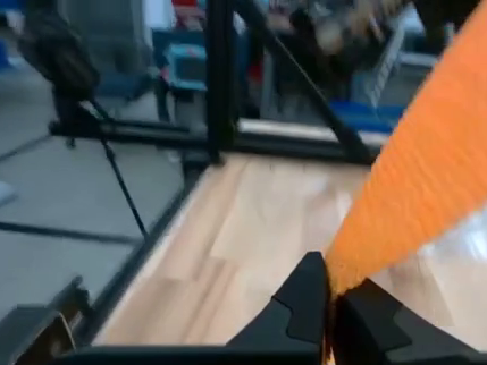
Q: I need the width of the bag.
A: Somewhere near 7.7 cm.
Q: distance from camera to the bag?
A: Its depth is about 51.0 cm.
